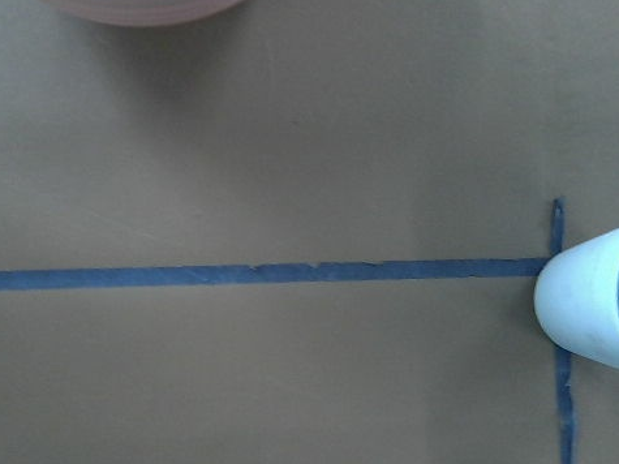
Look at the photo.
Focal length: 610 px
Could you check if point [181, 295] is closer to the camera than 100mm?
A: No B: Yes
A

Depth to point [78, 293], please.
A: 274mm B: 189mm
A

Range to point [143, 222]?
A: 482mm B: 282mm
B

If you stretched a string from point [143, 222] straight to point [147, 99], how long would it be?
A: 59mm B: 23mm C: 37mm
A

